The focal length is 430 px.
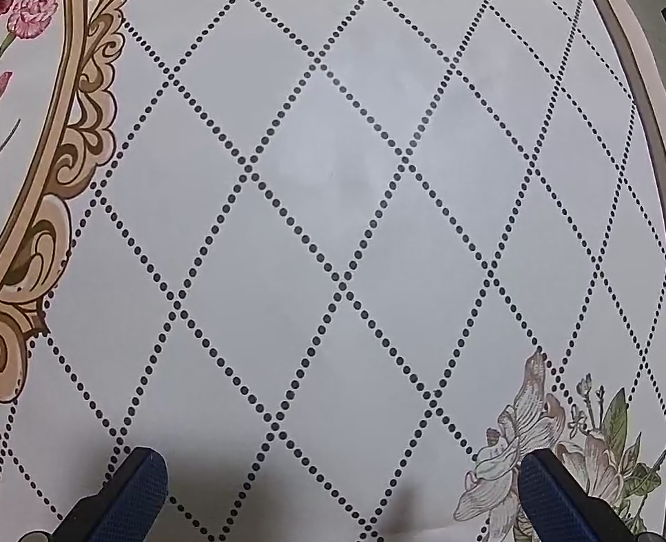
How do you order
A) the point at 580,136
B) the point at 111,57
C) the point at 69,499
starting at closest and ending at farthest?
the point at 69,499, the point at 111,57, the point at 580,136

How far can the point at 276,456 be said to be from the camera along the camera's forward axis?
162mm

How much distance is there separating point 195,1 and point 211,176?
0.346 feet

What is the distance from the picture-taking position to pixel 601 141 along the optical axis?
0.199 meters

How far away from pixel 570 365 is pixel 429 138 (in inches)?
5.10

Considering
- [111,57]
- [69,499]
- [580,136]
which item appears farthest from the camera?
[580,136]

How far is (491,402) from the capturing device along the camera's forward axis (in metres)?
0.176

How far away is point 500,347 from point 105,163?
0.646 ft

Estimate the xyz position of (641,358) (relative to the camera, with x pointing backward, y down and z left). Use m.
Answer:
(-0.189, 0.043, -0.175)

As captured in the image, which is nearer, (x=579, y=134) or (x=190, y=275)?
(x=190, y=275)

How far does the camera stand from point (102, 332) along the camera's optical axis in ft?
0.521

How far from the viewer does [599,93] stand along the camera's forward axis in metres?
0.203

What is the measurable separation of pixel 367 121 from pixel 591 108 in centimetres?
13.8

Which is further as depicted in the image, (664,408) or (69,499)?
(664,408)

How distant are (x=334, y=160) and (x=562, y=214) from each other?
116mm

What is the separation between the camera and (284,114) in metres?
0.179

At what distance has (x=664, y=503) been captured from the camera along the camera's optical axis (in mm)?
184

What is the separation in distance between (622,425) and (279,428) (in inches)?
7.36

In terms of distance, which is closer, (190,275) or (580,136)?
(190,275)

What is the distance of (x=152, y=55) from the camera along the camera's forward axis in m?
0.176

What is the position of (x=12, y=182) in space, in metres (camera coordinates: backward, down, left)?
(-0.160, -0.049, 0.155)

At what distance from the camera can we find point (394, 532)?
16.4 centimetres

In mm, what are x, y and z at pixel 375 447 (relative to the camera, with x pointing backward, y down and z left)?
(-167, 74, -18)
